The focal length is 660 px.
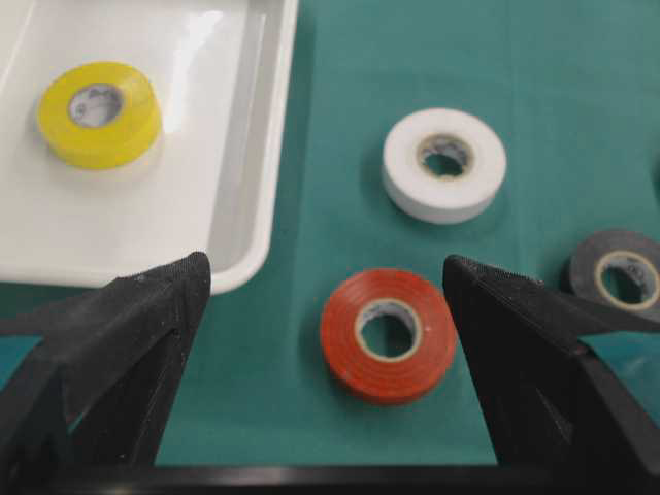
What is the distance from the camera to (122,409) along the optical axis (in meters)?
0.130

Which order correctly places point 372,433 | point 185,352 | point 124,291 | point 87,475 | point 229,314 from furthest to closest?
point 229,314 > point 372,433 > point 185,352 > point 124,291 > point 87,475

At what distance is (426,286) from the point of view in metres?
0.371

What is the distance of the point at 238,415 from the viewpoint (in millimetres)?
356

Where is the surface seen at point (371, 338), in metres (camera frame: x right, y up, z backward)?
(0.030, -0.055, -0.375)

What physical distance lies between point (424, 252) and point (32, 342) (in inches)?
12.75

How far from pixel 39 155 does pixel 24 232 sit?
5.7 centimetres

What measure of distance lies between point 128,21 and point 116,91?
0.087m

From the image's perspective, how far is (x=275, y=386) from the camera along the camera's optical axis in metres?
0.363

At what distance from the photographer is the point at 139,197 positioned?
1.363ft

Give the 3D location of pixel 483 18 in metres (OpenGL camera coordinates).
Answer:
(0.123, 0.170, -0.495)

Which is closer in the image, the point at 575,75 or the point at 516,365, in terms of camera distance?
the point at 516,365

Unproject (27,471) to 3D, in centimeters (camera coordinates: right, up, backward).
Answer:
(-3.8, -3.0, -8.5)

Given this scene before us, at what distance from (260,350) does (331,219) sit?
0.312 feet

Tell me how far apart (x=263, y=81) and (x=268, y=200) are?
0.356ft

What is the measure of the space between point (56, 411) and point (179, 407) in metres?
0.279

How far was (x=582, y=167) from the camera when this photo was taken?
1.422 ft

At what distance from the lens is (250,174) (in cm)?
40.7

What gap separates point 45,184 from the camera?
16.49 inches

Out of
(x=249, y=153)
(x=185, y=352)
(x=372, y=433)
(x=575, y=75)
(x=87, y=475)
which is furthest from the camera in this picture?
(x=575, y=75)

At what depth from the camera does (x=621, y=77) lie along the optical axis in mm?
471

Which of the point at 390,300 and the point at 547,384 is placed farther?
the point at 390,300
